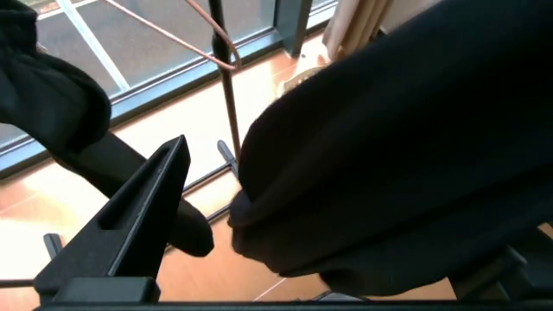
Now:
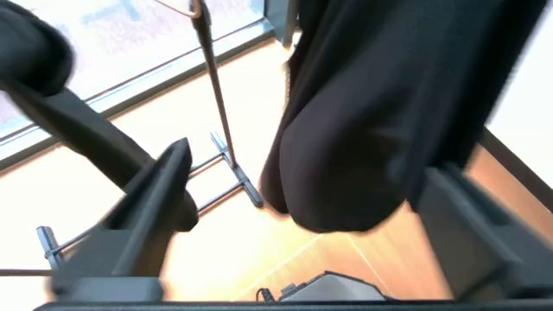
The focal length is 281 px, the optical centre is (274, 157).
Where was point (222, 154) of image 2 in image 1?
[229, 165]
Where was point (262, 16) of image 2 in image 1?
[271, 26]
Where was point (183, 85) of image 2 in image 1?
[191, 94]
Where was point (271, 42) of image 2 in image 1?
[280, 53]
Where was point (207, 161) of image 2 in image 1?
[212, 173]
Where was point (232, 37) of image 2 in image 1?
[242, 47]
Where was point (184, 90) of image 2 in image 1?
[192, 99]
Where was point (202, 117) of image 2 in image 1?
[210, 127]
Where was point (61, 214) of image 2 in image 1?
[68, 222]
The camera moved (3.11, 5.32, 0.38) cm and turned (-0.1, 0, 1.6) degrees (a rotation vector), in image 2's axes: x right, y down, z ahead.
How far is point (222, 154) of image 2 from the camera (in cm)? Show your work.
In image 1: (229, 165)
Lens distortion: small
Corrected for the turn = (229, 165) rotated by (0.1, 0, -1.6) degrees = (229, 166)
Disparity in y = 166 - 154 = 12 px
Pixels from centre = 166 - 157 = 9 px
Depth = (focal length * move down - pixels from centre * move ahead) / disparity = (281 * 5.32 - 9 * 0.38) / 12 = (1494.92 - 3.42) / 12 = 1491.5 / 12 = 124.3 cm
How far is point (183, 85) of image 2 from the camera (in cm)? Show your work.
In image 1: (191, 94)
Lens distortion: small
Corrected for the turn = (191, 94) rotated by (0.1, 0, -1.6) degrees = (189, 96)
Disparity in y = 96 - 85 = 11 px
Pixels from centre = 96 - 157 = -61 px
Depth = (focal length * move down - pixels from centre * move ahead) / disparity = (281 * 5.32 - (-61) * 0.38) / 11 = (1494.92 - (-23.18)) / 11 = 1518.1 / 11 = 138.0 cm
